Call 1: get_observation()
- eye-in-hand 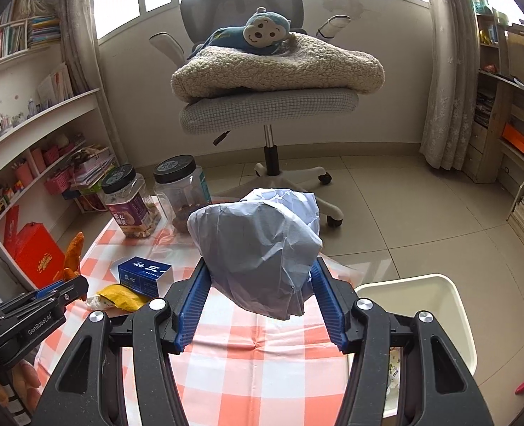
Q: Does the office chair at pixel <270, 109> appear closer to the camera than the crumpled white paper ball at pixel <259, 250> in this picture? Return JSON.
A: {"value": false}
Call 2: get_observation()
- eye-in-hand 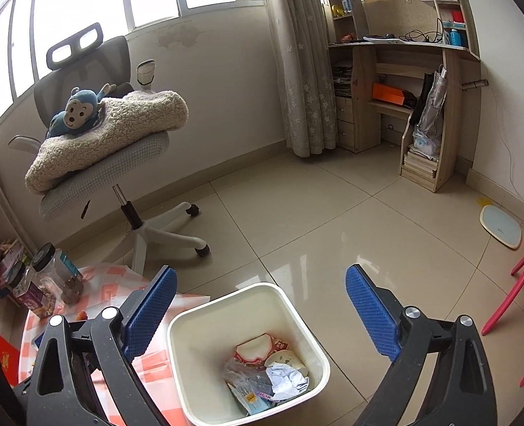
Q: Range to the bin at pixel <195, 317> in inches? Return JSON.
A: {"value_in": 13.9}
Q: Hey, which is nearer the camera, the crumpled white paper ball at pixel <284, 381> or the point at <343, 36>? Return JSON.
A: {"value": "crumpled white paper ball at pixel <284, 381>"}
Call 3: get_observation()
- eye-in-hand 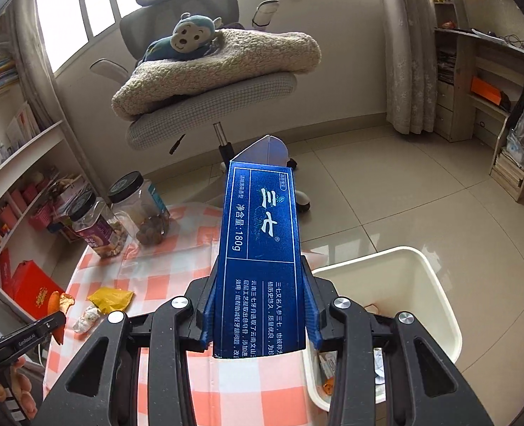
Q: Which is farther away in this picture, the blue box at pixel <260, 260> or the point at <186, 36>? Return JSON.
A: {"value": "point at <186, 36>"}
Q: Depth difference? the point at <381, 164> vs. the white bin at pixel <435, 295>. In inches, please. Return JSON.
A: {"value_in": 27.1}
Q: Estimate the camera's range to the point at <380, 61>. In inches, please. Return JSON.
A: {"value_in": 37.6}
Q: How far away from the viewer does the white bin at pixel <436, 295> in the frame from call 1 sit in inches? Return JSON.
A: {"value_in": 11.6}
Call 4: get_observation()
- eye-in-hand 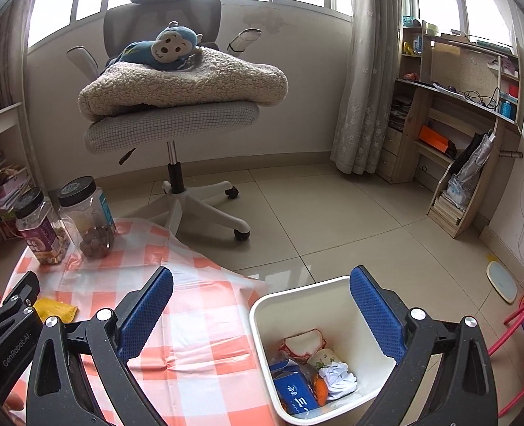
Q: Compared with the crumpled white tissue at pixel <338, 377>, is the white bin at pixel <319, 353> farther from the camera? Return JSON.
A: {"value": true}
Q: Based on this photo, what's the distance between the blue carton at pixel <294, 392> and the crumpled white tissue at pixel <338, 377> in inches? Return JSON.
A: {"value_in": 4.4}
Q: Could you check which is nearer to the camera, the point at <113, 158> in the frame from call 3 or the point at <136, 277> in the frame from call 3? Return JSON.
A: {"value": "point at <136, 277> in the frame from call 3"}
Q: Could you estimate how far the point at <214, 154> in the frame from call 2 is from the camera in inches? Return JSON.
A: {"value_in": 52.1}
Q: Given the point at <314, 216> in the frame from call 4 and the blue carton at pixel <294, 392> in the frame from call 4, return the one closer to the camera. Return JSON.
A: {"value": "blue carton at pixel <294, 392> in the frame from call 4"}
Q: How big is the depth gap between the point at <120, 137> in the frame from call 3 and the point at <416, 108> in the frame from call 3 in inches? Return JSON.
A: {"value_in": 8.9}
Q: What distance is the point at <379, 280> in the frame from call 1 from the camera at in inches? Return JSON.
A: {"value_in": 23.4}
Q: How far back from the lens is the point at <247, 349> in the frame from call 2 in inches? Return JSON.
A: {"value_in": 17.3}
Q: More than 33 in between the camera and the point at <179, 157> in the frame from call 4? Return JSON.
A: {"value": true}
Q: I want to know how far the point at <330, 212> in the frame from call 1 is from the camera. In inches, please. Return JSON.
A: {"value_in": 29.9}
